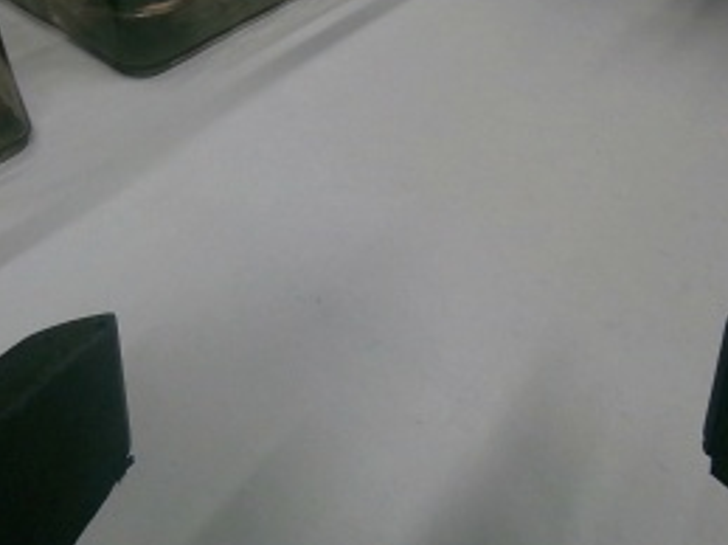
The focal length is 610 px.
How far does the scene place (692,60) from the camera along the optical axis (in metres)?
0.258

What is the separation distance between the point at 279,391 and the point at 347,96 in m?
0.113

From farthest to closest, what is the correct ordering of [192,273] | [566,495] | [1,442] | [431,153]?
[431,153]
[192,273]
[566,495]
[1,442]

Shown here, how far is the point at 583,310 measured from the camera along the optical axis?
0.165 metres

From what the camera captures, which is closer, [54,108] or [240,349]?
[240,349]

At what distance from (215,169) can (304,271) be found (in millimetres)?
45

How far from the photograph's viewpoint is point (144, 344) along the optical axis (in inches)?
5.59

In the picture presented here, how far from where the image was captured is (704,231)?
0.629 ft

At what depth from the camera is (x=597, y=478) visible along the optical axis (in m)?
0.136

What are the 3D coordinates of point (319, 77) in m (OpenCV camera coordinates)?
(-0.016, -0.068, 0.215)

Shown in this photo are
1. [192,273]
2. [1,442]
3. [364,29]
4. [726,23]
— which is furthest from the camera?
[726,23]

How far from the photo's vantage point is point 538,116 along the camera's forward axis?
8.58 inches

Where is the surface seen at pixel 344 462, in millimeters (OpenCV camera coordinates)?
(-4, 41, 130)

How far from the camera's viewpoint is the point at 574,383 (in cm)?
15.1

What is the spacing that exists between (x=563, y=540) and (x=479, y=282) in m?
0.068

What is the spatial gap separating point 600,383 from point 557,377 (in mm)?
11

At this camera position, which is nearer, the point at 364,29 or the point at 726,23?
the point at 364,29

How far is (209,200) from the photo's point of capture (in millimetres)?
173

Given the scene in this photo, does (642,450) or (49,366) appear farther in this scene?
(642,450)

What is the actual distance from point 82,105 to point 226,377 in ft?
0.351

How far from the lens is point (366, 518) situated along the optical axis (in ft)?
0.406

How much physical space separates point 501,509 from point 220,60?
0.170 m

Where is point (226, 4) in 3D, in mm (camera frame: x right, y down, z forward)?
(-47, -92, 212)
